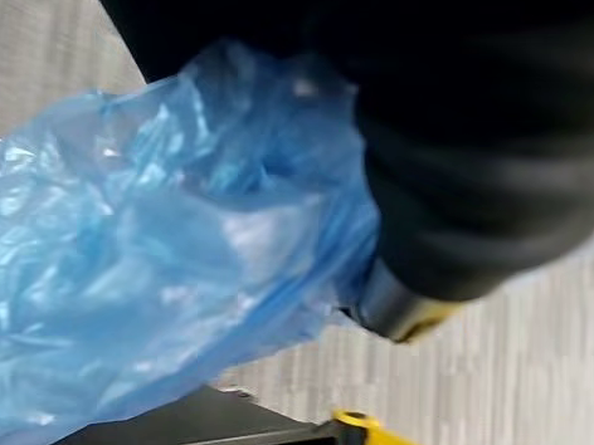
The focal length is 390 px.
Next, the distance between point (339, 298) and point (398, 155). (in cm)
As the crow flies, point (339, 298) to point (398, 155) is 4.8 centimetres.
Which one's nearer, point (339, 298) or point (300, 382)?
Of point (339, 298) and point (300, 382), the camera is closer to point (339, 298).
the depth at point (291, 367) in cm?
The camera is separated from point (291, 367) by 80.3 centimetres.
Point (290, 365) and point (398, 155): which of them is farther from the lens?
Of point (290, 365) and point (398, 155), the more remote from the camera is point (290, 365).
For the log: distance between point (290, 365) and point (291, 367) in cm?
From point (290, 365) to point (291, 367) it is 0.7 centimetres.
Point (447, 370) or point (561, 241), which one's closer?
Between point (447, 370) and point (561, 241), the nearer to the camera turns out to be point (561, 241).
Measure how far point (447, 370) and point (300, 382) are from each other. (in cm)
Measured point to point, point (447, 370) and point (300, 382) are 47.6 centimetres apart.
